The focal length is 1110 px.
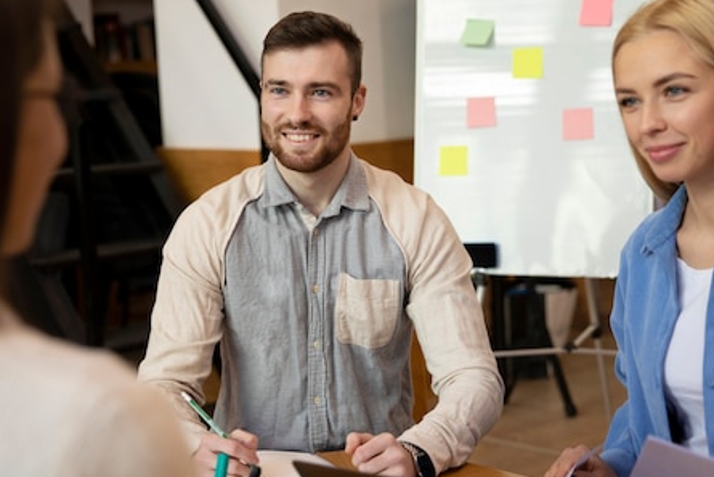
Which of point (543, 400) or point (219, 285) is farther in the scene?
point (543, 400)

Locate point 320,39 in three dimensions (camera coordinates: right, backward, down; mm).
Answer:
(-68, -2033, -367)

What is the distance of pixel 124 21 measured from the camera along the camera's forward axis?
7255 millimetres

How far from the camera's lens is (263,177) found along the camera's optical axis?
2025 millimetres

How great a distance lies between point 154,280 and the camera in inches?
207

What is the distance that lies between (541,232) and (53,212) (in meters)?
1.88

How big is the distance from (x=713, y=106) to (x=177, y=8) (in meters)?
2.89

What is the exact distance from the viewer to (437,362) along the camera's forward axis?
1886 millimetres

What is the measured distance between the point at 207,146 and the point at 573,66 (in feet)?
4.52

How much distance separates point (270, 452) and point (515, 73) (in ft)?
6.53

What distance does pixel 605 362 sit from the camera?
522 cm

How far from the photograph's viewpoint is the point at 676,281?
5.00 feet

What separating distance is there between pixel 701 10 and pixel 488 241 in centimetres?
201

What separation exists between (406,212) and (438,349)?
0.27 metres

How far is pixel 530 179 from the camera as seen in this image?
11.2ft

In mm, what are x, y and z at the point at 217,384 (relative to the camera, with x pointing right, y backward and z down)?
(-503, -4002, 526)

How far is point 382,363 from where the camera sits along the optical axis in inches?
77.7

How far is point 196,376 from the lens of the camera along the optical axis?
6.18ft

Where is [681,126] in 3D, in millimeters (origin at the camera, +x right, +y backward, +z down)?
(429, -1459, -149)

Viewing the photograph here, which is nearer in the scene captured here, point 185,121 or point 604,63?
point 604,63

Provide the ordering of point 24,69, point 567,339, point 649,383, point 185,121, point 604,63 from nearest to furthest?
point 24,69, point 649,383, point 604,63, point 185,121, point 567,339

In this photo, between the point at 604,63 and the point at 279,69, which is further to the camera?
the point at 604,63

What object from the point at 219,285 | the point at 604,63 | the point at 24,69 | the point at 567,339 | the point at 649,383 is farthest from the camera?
the point at 567,339
